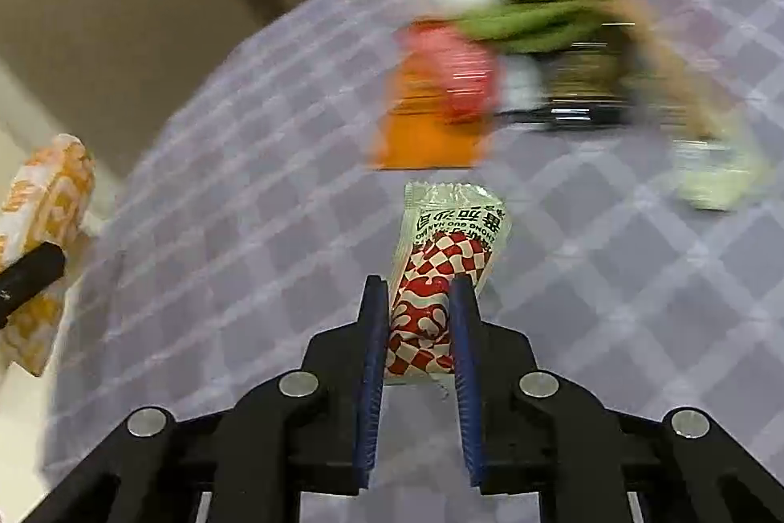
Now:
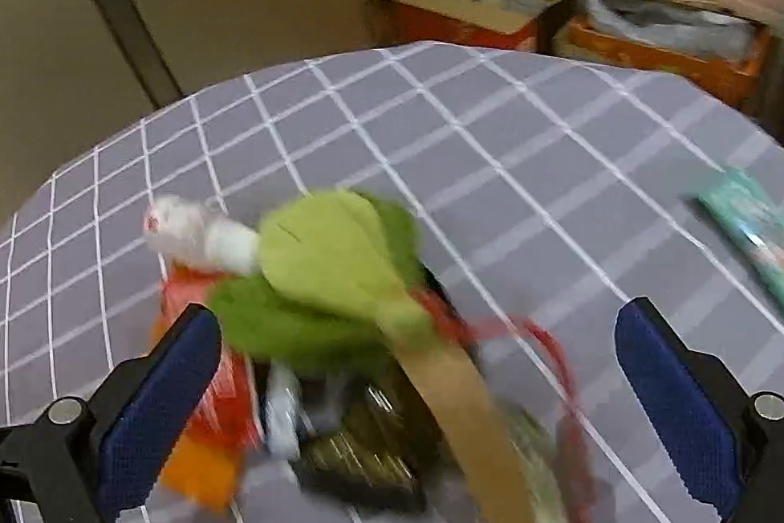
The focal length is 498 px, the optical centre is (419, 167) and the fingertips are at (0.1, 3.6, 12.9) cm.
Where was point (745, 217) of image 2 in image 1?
out of view
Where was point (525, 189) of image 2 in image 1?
out of view
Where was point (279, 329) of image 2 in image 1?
[518, 18]
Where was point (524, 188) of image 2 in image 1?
out of view
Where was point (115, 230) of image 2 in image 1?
[333, 48]
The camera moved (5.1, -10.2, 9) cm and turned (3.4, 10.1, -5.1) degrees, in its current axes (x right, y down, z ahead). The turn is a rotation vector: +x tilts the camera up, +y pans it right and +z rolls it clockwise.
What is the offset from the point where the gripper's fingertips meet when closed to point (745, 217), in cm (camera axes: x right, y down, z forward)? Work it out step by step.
In image 1: out of view, so can't triangulate
Depth ≈ 16.1 cm
Right of the camera ≈ 12.5 cm
Down from the camera ≈ 1.9 cm
Offset = (right, down, depth) - fingertips = (12.5, 1.9, 16.1) - (0.1, 3.6, 12.9) = (12.4, -1.7, 3.2) cm
Between the fingers? no
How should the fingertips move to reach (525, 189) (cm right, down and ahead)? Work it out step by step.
In image 1: out of view, so can't triangulate
Depth ≈ 20.2 cm
Right of the camera = (x - centre x) * depth / focal length = (525 - 419) * 20.2 / 498 = 4.3 cm
Down from the camera = (y - centre y) * depth / focal length = (189 - 167) * 20.2 / 498 = 0.9 cm
Offset = (right, down, depth) - fingertips = (4.3, 0.9, 20.2) - (0.1, 3.6, 12.9) = (4.2, -2.7, 7.3) cm
Between the fingers? no
